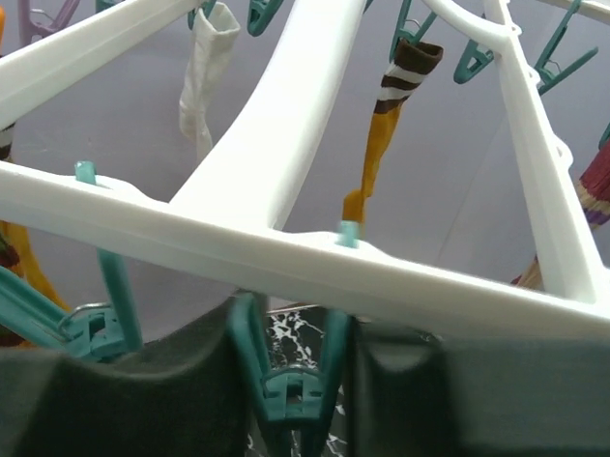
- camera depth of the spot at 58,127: 0.447 meters
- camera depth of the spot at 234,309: 0.102 meters
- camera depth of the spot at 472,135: 0.658 meters
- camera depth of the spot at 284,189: 0.111 meters
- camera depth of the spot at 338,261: 0.087 meters
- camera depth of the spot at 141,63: 0.457 meters
